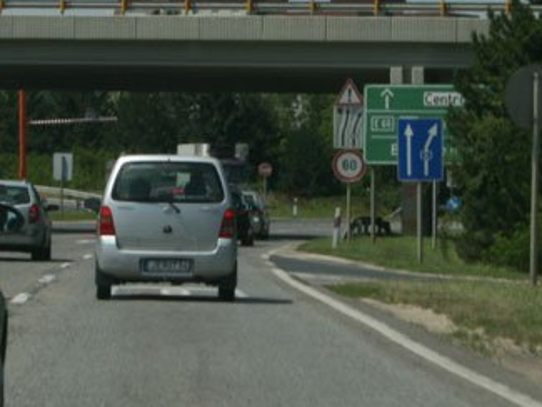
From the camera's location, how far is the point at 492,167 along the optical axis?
41.0 metres

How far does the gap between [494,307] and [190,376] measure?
8262 millimetres

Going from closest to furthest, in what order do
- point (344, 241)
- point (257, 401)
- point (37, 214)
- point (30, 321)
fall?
point (257, 401) < point (30, 321) < point (37, 214) < point (344, 241)

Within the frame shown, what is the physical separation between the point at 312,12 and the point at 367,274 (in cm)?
2564

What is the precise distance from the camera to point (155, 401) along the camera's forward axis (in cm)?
1221

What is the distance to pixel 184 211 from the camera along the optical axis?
23.9m

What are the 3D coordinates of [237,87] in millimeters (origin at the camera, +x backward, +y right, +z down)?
(-67805, -1113, -3864)

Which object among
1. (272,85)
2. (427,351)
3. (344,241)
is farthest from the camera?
(272,85)

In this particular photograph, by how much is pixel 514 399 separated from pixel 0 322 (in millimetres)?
4232

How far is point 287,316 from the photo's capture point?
2137cm

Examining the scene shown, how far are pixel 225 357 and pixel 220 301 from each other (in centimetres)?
871

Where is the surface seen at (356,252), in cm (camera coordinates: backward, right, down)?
(-4558, 189, 110)

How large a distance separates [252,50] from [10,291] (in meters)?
34.4

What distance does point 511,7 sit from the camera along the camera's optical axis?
139 feet

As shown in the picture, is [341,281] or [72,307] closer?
[72,307]

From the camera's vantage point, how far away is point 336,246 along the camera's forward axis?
5061 centimetres

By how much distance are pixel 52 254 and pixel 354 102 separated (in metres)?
7.25

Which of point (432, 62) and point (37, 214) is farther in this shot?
point (432, 62)

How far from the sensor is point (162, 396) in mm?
12521

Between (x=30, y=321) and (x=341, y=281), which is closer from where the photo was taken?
(x=30, y=321)

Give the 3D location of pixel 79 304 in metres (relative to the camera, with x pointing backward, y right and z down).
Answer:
(-22.93, -2.17, 1.14)

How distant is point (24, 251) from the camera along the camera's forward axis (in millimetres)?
39069

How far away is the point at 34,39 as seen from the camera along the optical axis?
59.3 meters
